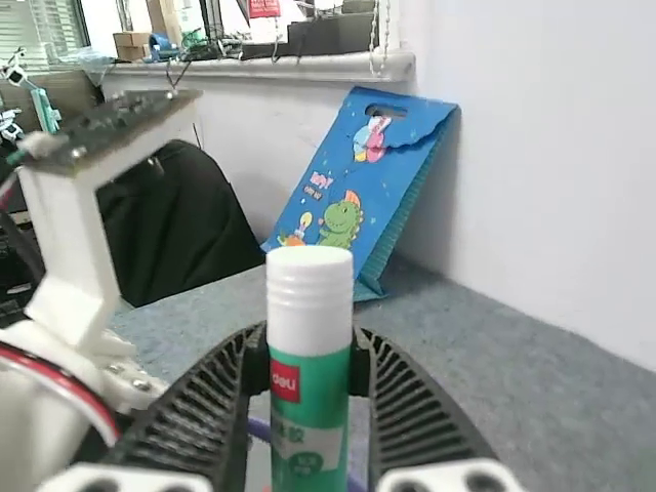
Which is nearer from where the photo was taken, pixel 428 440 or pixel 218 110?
pixel 428 440

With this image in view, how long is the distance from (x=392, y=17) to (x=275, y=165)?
0.389 m

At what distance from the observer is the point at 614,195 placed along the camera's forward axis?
41.6 centimetres

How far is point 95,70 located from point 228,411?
205.1 centimetres

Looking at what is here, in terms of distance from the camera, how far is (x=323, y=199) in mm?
629

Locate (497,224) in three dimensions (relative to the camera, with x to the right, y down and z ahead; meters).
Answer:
(0.182, -0.025, 0.528)

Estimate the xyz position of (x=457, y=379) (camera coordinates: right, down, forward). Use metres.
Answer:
(0.109, 0.120, 0.419)

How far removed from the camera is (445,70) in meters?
0.523

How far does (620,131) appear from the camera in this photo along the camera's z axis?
1.296 feet

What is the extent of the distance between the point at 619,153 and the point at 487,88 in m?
0.148

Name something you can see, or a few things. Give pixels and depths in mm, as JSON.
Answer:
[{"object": "black bag", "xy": [185, 224], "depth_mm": 883}, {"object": "blue gift bag", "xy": [379, 174], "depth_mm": 567}]

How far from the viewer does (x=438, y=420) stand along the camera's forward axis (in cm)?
8.8

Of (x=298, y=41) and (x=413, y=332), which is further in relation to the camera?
(x=298, y=41)

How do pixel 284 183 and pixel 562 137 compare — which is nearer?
pixel 562 137

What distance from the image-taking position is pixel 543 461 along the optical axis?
0.337m

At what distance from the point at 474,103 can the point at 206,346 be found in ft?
1.272

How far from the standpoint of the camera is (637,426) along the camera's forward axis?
1.183 feet

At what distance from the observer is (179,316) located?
54.2 centimetres
